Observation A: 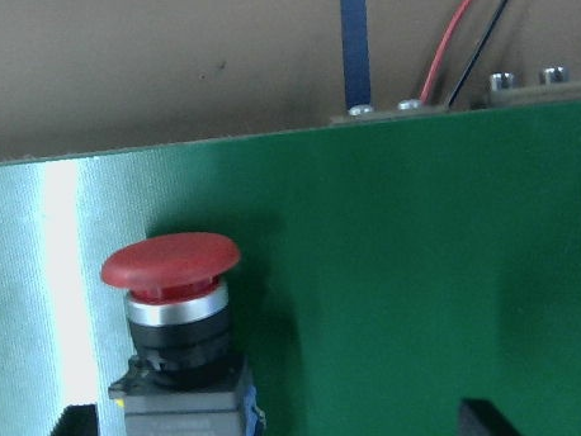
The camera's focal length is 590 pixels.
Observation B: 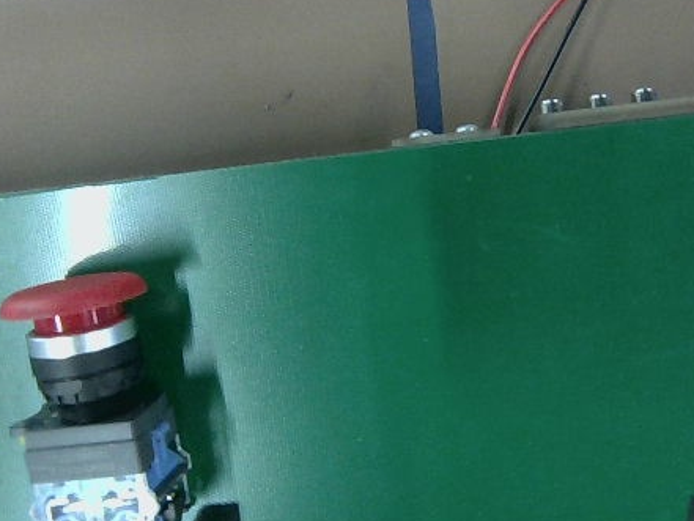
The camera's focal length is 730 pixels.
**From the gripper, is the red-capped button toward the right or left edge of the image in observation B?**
Left.

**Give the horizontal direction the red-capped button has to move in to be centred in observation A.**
Right.

